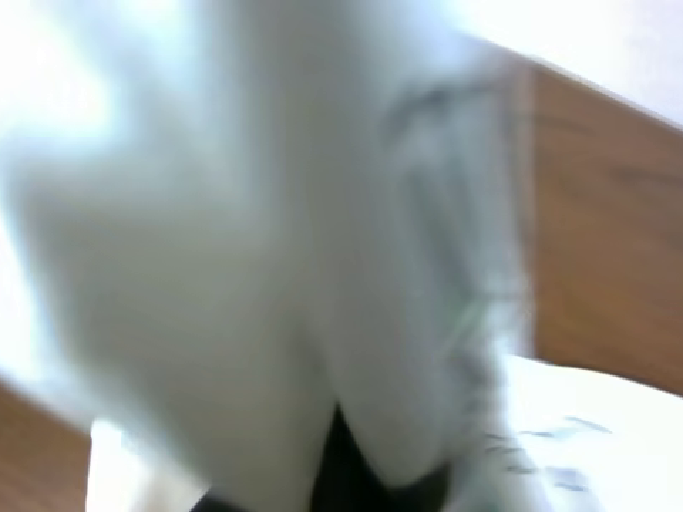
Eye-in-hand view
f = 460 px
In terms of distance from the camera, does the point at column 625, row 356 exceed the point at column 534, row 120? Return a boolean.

false

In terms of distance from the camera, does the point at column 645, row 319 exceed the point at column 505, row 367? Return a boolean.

true

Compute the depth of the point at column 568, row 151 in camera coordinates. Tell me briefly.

The camera is separated from the point at column 568, row 151 by 42.4cm.

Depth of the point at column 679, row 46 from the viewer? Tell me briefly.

The distance between the lens and the point at column 679, row 46 is 42.2cm.

